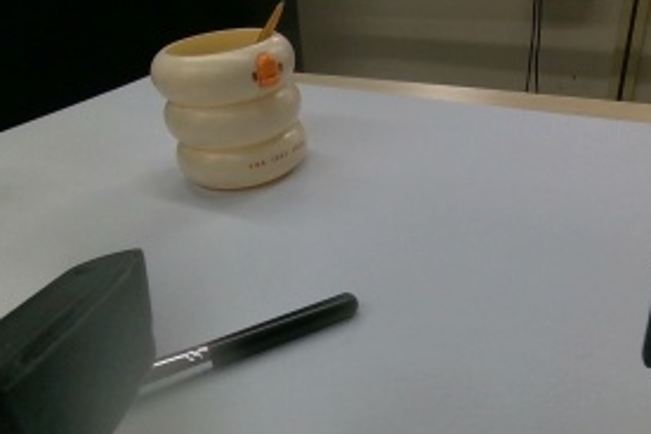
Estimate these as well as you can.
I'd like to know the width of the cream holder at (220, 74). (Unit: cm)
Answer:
Approximately 9.8 cm.
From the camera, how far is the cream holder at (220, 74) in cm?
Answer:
Approximately 33.2 cm.
